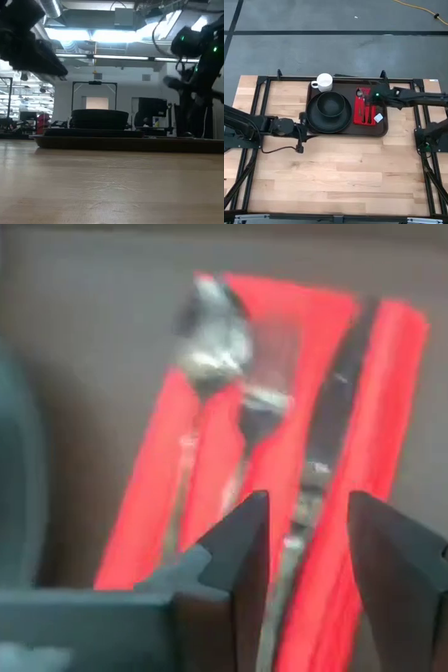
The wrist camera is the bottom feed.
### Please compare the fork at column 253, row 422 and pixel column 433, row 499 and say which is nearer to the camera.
Pixel column 433, row 499 is closest.

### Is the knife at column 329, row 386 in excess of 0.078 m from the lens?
Yes

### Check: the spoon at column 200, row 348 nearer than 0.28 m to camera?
Yes

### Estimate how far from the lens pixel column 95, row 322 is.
Estimated at 0.236 m.

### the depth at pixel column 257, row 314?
Around 0.199 m.

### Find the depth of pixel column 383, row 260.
I'd estimate 0.181 m.

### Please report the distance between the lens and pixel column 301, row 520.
It's about 0.166 m away.

